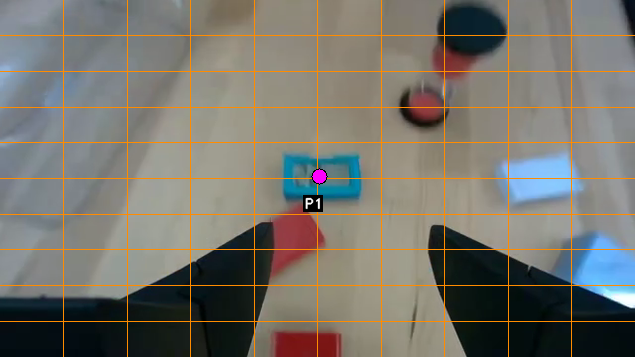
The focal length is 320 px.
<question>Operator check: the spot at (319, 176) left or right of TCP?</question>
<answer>Aligning the TCP with the spot at (319, 176) requires a shift to the left.</answer>
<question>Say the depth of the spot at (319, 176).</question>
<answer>The z-distance from the camera to the spot at (319, 176) is 26.3 centimeters.</answer>
